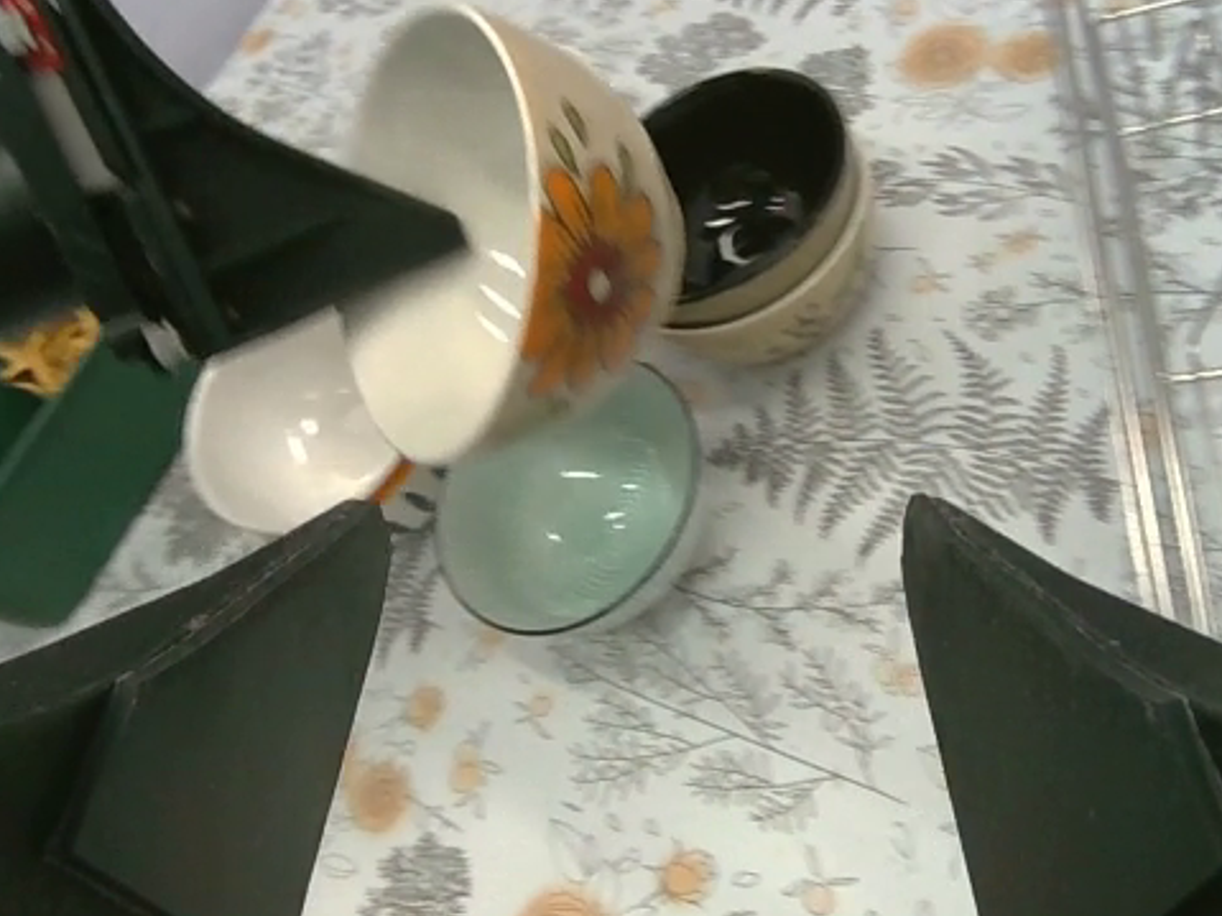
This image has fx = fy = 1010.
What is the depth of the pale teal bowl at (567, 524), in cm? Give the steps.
Actual size ≈ 10.6 cm
Edge pixels: (452, 591), (701, 456)
Apparent size = √((701 - 452)² + (591 - 456)²) = 283 px
Distance = focal length × actual size / apparent size = 1010 × 10.6 / 283 = 37.8 cm
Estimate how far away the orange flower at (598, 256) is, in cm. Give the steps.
Actual size ≈ 5.3 cm
Edge pixels: (582, 389), (609, 169)
Apparent size = √((609 - 582)² + (389 - 169)²) = 222 px
Distance = focal length × actual size / apparent size = 1010 × 5.3 / 222 = 24.1 cm
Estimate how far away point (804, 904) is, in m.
0.322
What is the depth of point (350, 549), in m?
0.131
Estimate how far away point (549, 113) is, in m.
0.217
